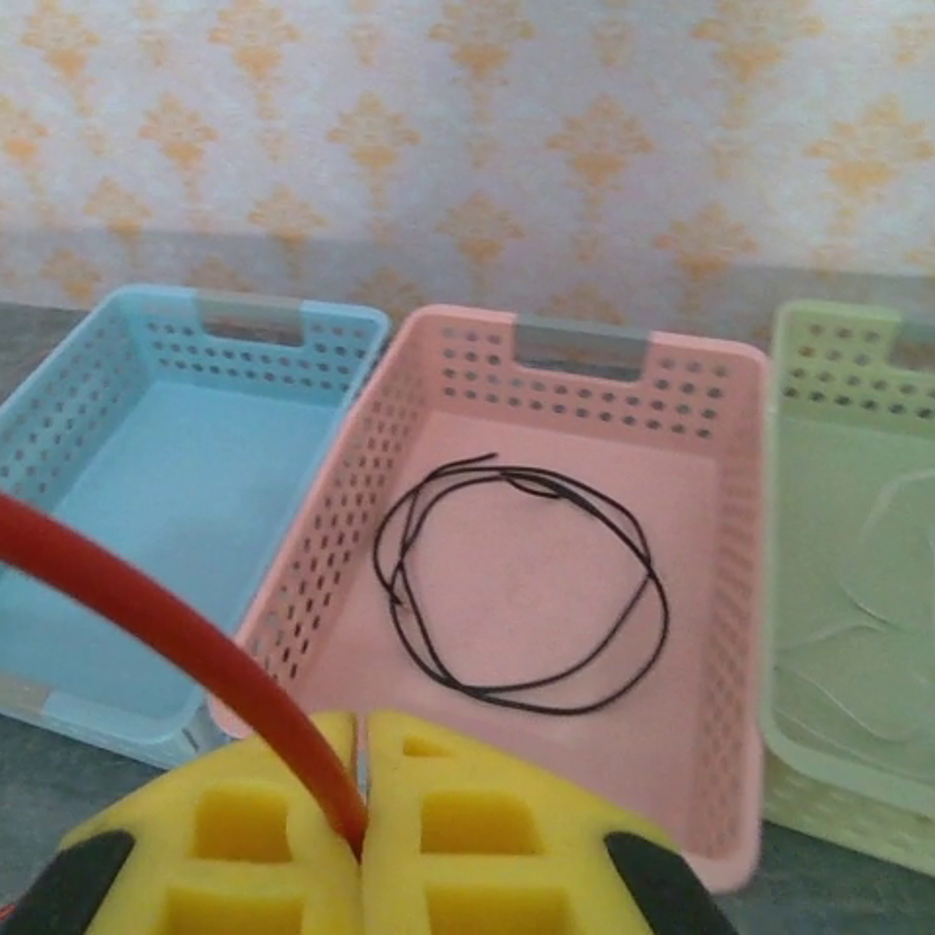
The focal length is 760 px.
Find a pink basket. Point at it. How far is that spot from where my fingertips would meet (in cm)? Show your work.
Where the fingertips would meet: pixel (369, 747), depth ≈ 9.3 cm
Pink basket: pixel (651, 417), depth ≈ 47.3 cm
Forward = object depth - fingertip depth = 47.3 - 9.3 = 38.0 cm
Right of the fingertips ≈ 17.7 cm
Down from the fingertips ≈ -6.2 cm
Straight-line distance = sqrt(forward^2 + right^2 + down^2) = sqrt(38.0^2 + 17.7^2 + (-6.2)^2) = 42.4 cm
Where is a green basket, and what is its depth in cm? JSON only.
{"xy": [875, 429], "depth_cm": 47.2}
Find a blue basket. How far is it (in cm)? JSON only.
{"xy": [170, 433], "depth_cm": 54.8}
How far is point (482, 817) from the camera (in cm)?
7.1
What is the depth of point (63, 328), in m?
0.663
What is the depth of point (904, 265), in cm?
45.1
